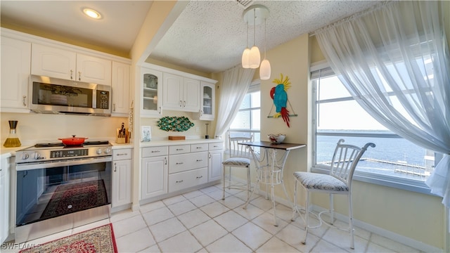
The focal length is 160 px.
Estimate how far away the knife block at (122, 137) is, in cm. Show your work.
Endpoints: (124, 128), (124, 143)
Real size ≈ 23.0 cm
Size in pixels = 143 − 128 = 15 px
Depth = focal length × real size ÷ size in pixels = 160 × 23.0 ÷ 15 = 245.3 cm
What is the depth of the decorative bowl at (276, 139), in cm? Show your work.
Endpoints: (268, 137), (285, 136)
Real size ≈ 26.5 cm
Size in pixels = √((285 − 268)² + (137 − 136)²) = 17 px
Depth = focal length × real size ÷ size in pixels = 160 × 26.5 ÷ 17 = 249.4 cm
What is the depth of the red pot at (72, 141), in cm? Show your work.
Endpoints: (58, 139), (87, 138)
Real size ≈ 37.1 cm
Size in pixels = √((87 − 58)² + (139 − 138)²) = 29 px
Depth = focal length × real size ÷ size in pixels = 160 × 37.1 ÷ 29 = 204.7 cm
